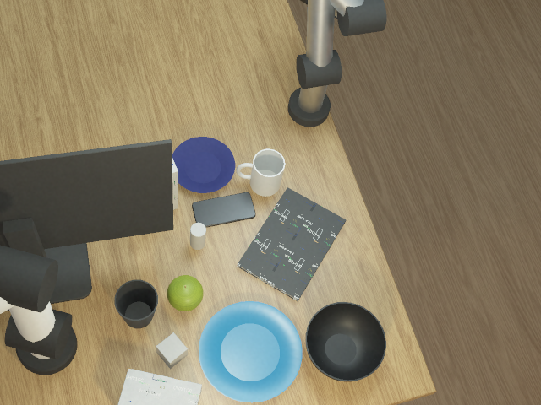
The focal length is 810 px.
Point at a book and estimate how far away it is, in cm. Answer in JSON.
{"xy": [292, 244], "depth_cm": 189.8}
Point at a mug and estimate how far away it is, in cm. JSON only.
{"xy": [265, 166], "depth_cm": 197.6}
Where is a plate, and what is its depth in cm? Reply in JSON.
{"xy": [250, 352], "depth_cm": 178.2}
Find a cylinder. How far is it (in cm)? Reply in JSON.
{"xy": [198, 235], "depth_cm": 181.3}
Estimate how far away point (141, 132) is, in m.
2.01
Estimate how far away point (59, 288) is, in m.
1.80
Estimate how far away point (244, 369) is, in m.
1.76
